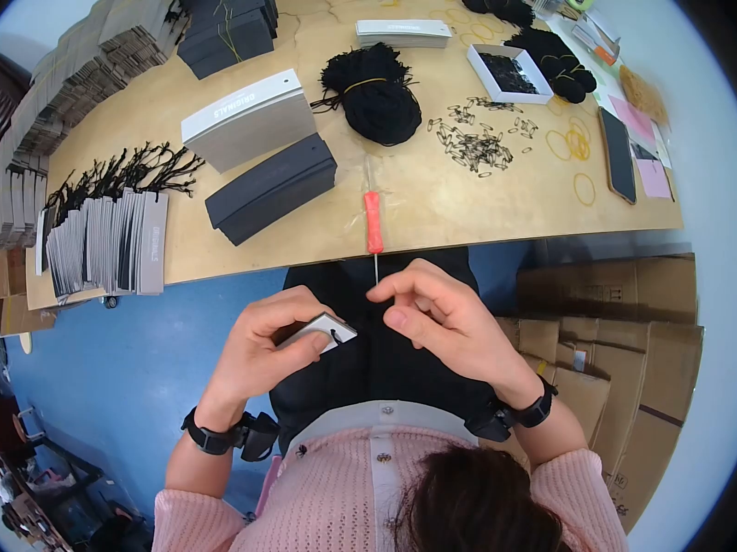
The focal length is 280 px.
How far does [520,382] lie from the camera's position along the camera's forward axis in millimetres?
217

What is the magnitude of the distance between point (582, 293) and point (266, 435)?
90.6cm

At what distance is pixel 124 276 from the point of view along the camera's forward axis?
0.842ft

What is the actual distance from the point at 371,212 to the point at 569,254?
0.90 m

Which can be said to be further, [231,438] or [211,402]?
[231,438]

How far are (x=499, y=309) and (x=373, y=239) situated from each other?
2.826ft

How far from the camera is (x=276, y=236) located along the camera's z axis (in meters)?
0.29

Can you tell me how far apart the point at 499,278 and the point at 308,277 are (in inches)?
34.00

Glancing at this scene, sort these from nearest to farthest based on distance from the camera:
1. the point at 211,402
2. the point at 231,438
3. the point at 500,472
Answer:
the point at 500,472, the point at 211,402, the point at 231,438

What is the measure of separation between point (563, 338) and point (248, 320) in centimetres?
81.3

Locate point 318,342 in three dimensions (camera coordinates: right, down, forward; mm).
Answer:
(-39, 53, 218)

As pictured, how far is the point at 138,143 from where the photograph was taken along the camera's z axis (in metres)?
0.29

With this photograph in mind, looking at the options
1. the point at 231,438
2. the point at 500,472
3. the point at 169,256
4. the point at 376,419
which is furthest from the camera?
the point at 376,419

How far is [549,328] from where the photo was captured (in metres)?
0.70

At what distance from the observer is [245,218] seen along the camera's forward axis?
9.88 inches

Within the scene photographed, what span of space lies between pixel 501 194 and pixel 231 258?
320 millimetres

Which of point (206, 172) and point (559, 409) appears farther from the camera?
point (206, 172)

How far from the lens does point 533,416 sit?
22.7 cm

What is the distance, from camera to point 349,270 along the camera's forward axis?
1.557 ft

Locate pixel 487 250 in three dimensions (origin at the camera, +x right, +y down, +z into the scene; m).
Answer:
(0.478, -0.104, 1.060)

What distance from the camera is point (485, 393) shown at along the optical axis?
28.3 cm

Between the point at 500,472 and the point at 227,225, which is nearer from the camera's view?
the point at 500,472

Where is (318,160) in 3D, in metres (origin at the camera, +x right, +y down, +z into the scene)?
(-0.043, -0.104, 0.236)
